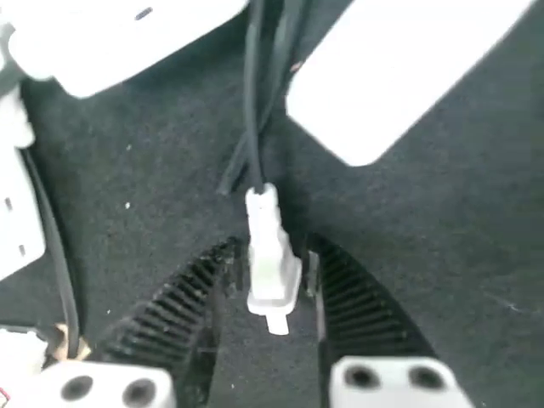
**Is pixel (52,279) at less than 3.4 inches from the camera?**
nope

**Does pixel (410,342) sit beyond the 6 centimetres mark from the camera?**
yep

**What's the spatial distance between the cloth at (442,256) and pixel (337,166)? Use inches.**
1.8 inches

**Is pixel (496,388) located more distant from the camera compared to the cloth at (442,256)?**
yep

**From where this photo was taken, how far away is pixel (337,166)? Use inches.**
4.3 inches

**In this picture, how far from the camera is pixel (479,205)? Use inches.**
4.4 inches

